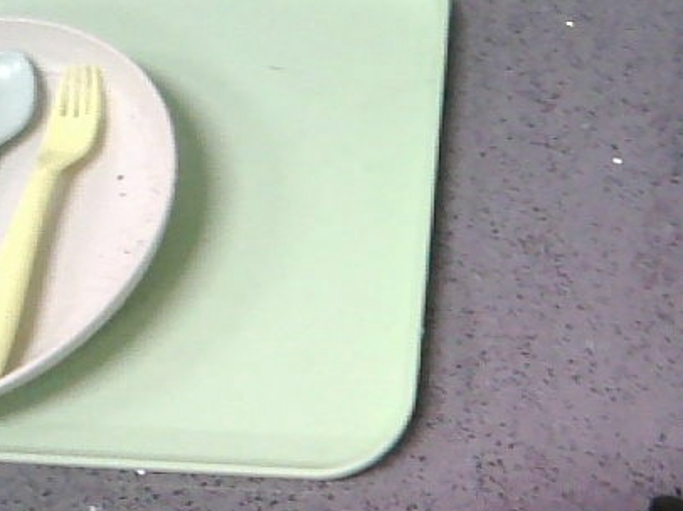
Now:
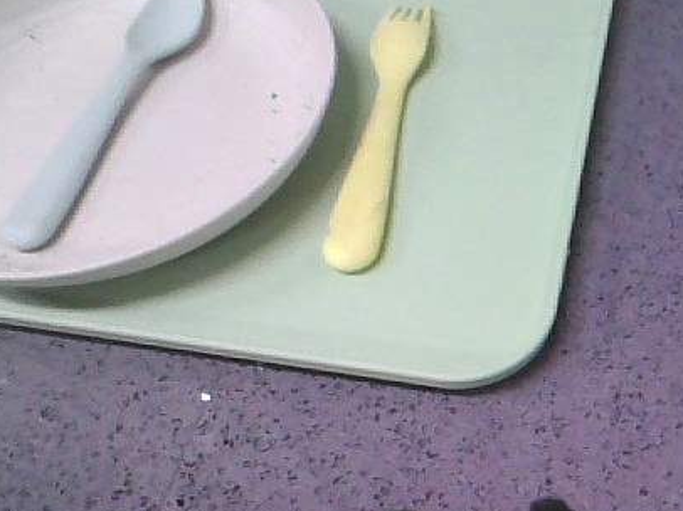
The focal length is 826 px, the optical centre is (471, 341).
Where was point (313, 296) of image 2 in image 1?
[185, 393]
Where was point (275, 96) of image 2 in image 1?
[121, 178]
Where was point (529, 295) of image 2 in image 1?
[391, 372]
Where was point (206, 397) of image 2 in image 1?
[91, 508]
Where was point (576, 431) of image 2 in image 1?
[444, 505]
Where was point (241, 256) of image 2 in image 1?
[108, 357]
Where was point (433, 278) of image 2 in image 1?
[300, 362]
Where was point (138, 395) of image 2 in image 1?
out of view
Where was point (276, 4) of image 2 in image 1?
[110, 76]
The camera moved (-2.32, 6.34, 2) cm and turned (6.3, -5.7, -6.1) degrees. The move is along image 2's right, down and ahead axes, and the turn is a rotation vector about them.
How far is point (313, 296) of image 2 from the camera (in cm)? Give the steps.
Match in image 1: (185, 393)
Lens distortion: small
With the camera's turn undone = (185, 393) rotated by (-6.3, 5.7, 6.1) degrees = (263, 456)
Shift in y = 456 − 296 = 160 px
Pixels from centre = 456 − 341 = 115 px
Depth = (focal length × move down − pixels from centre × move ahead) / shift = (826 × 6.34 − 115 × 2) / 160 = (5236.84 − 230) / 160 = 5006.84 / 160 = 31.3 cm
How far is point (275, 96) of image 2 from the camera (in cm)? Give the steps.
Match in image 1: (121, 178)
Lens distortion: small
With the camera's turn undone = (121, 178) rotated by (-6.3, 5.7, 6.1) degrees = (233, 245)
Shift in y = 245 − 96 = 149 px
Pixels from centre = 245 − 341 = -96 px
Depth = (focal length × move down − pixels from centre × move ahead) / shift = (826 × 6.34 − (-96) × 2) / 149 = (5236.84 − (-192)) / 149 = 5428.84 / 149 = 36.4 cm
